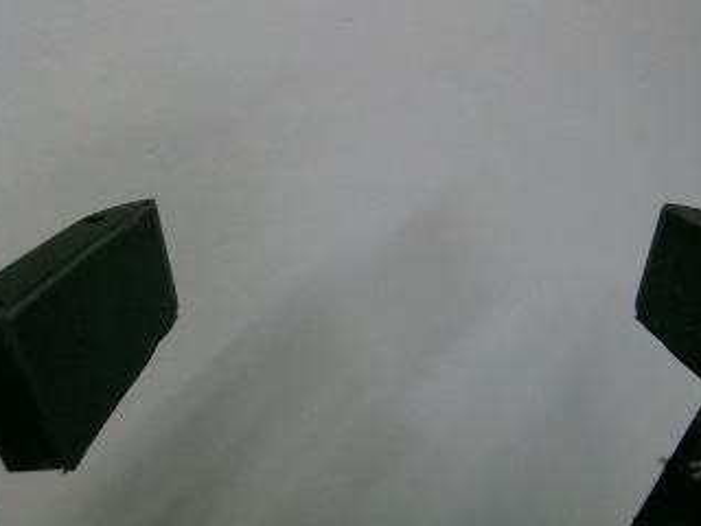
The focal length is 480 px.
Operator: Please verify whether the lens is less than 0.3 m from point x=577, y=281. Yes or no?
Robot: yes
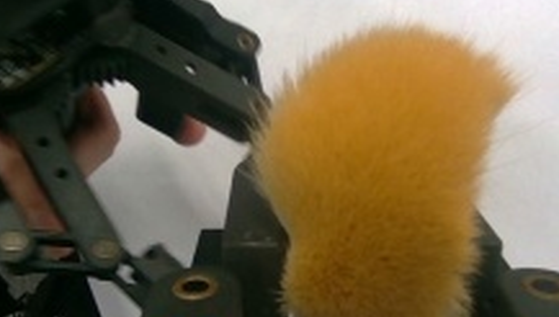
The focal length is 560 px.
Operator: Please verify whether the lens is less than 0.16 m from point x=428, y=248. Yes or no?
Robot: yes
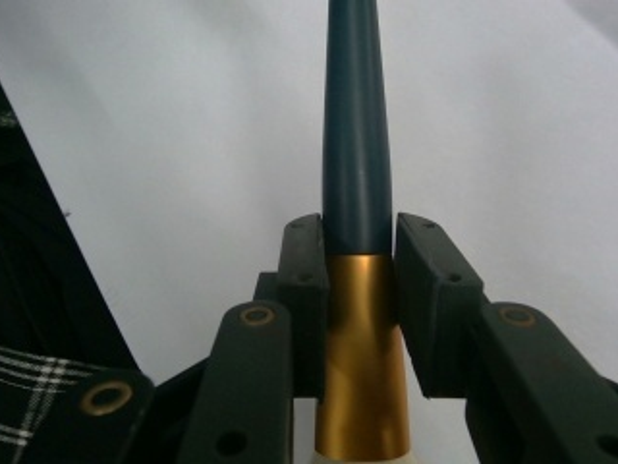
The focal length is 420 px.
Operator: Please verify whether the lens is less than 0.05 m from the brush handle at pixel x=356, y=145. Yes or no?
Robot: no
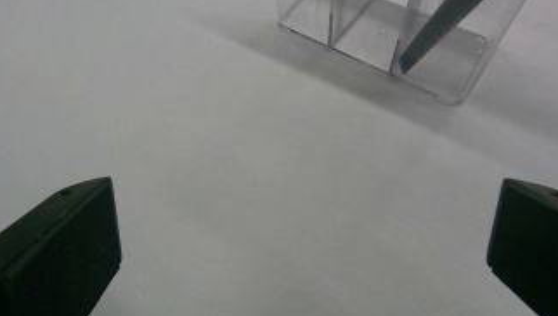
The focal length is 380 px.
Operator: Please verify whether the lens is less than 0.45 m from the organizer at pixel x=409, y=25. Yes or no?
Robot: yes
